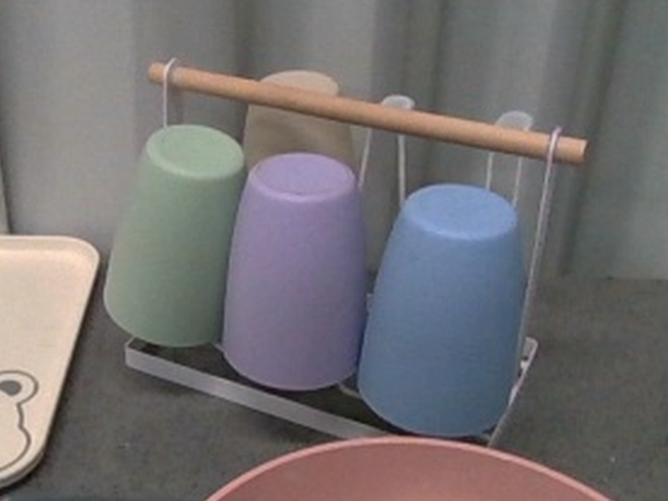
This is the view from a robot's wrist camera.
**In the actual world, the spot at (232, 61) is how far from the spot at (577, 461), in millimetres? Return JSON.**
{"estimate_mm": 338}

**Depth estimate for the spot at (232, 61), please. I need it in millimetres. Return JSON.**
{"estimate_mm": 659}

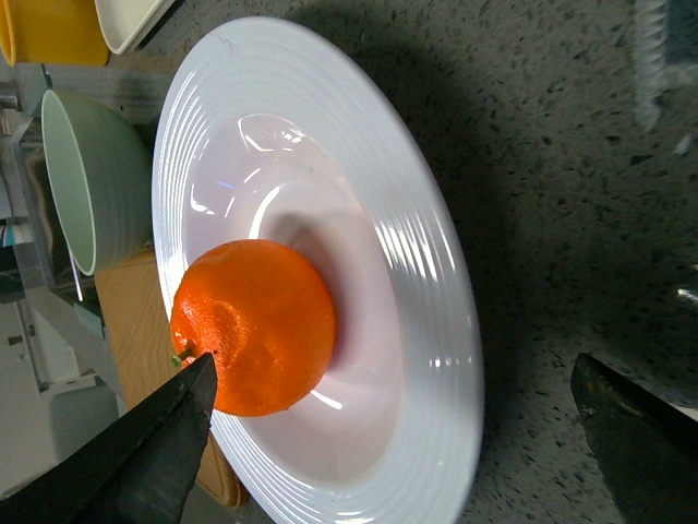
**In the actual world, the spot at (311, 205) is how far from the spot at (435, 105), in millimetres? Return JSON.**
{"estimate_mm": 71}

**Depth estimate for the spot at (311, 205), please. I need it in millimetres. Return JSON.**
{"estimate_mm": 187}

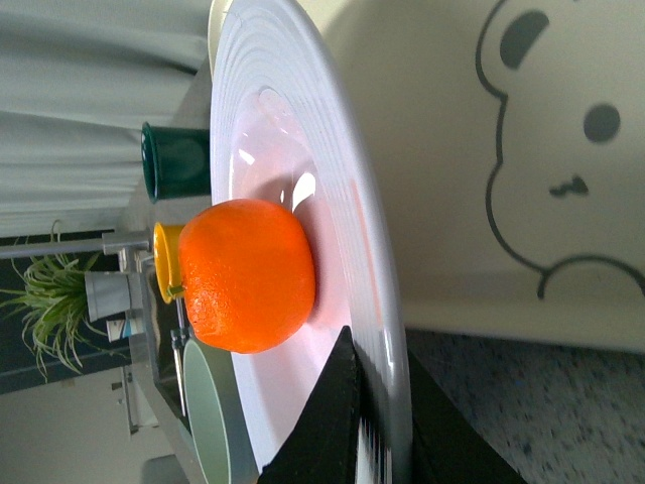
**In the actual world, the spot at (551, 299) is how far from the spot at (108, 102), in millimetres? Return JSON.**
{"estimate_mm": 535}

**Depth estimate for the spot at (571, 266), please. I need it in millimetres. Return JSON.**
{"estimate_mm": 118}

